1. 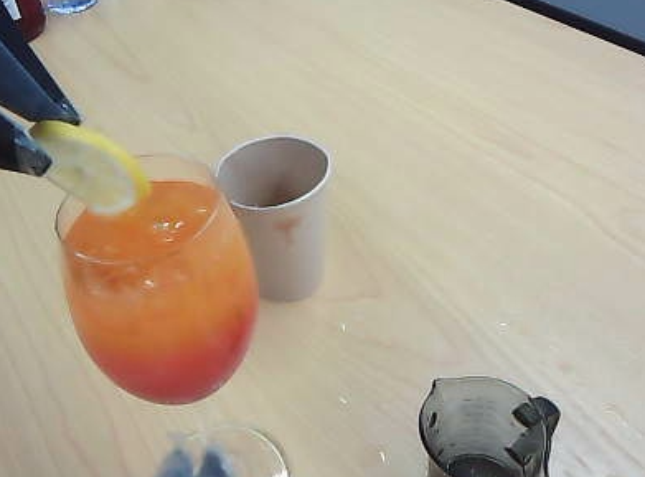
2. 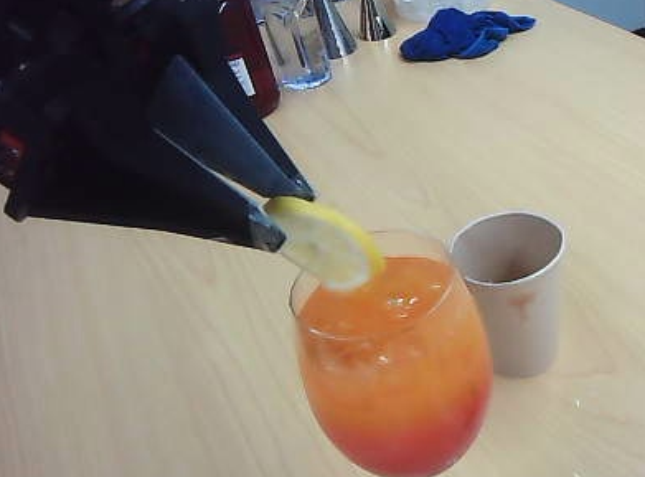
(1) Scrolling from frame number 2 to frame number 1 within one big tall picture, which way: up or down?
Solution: Down.
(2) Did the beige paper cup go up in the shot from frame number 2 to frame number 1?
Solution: Yes.
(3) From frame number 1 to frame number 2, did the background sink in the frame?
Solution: Yes.
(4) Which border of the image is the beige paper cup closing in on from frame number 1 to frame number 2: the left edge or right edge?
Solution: Right edge.
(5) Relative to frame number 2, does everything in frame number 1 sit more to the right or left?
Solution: Left.
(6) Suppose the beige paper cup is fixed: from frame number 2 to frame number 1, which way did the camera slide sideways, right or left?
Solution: Right.
